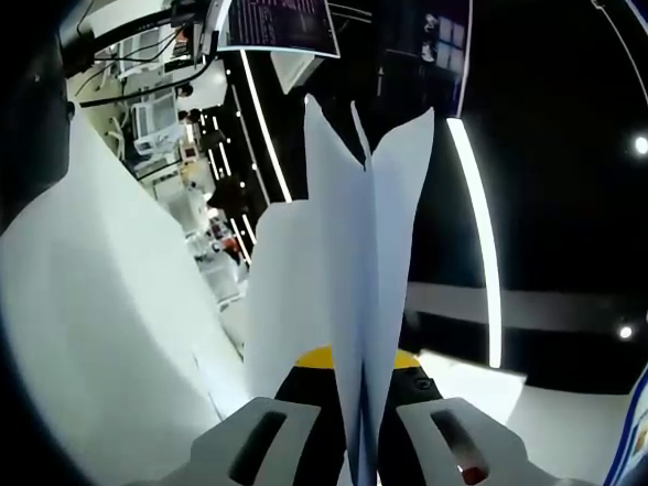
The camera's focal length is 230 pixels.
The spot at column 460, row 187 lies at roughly 194.7 centimeters from the camera.
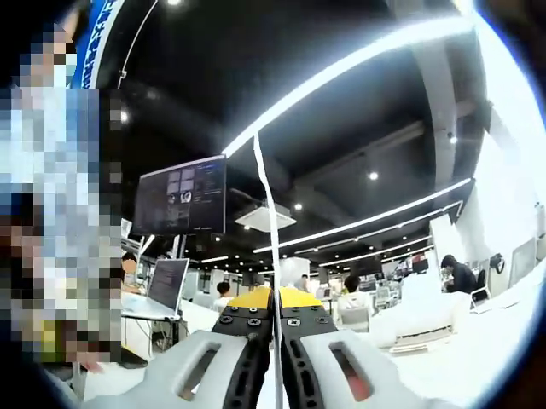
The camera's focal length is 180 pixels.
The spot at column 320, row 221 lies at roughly 420.3 centimeters from the camera.
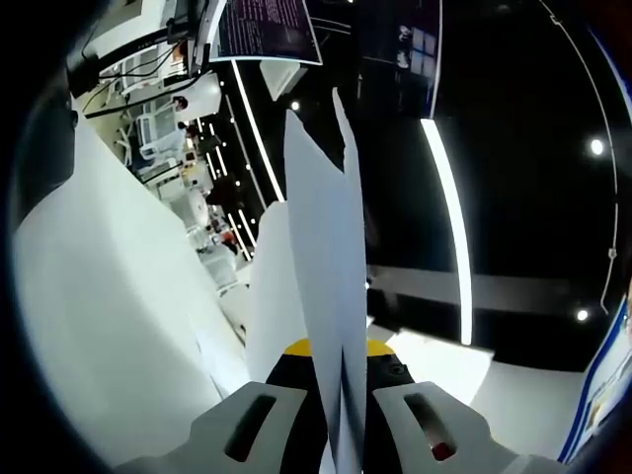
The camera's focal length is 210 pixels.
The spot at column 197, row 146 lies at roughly 261.1 centimeters from the camera.
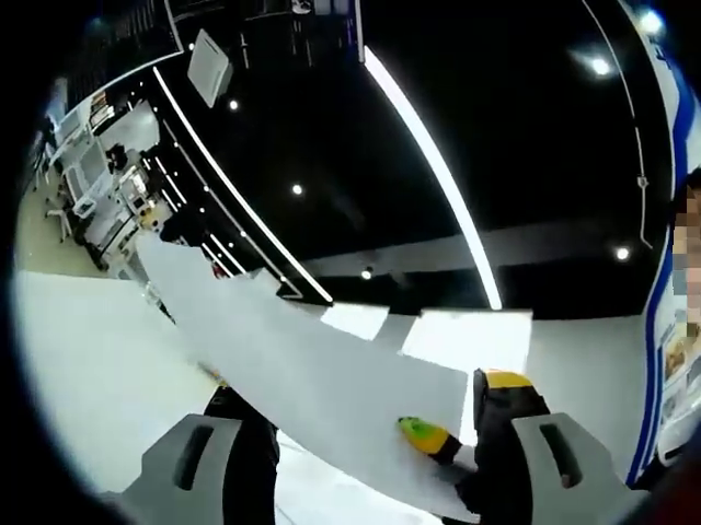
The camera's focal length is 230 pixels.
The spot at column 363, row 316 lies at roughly 421.7 centimeters from the camera.
